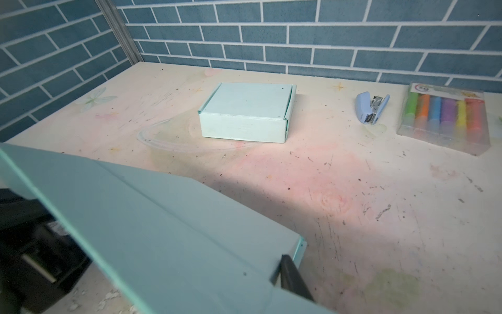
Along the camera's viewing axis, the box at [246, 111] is 29.1 cm out.
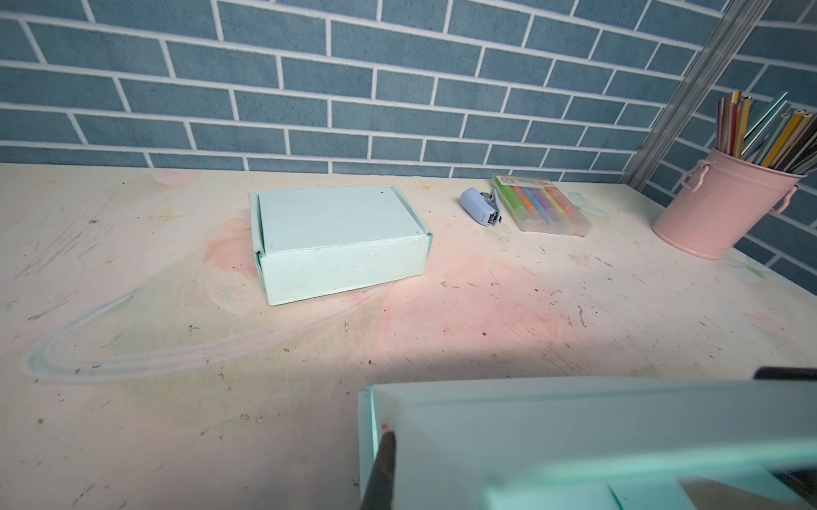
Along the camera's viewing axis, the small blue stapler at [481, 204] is 38.4 cm out.
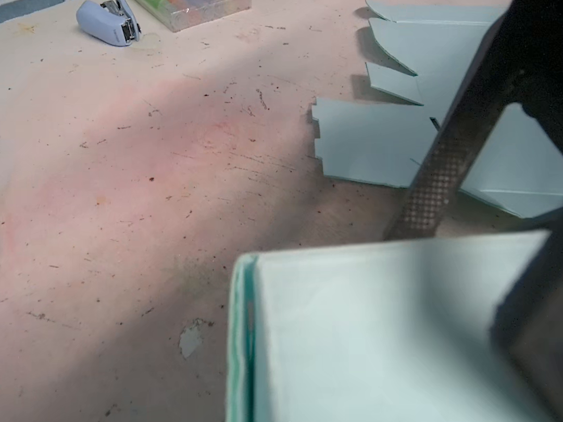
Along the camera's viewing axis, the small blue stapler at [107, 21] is 33.1 cm out.
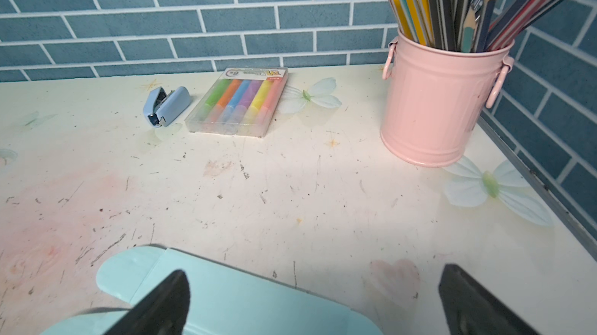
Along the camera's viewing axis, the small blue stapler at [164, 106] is 32.9 cm out.
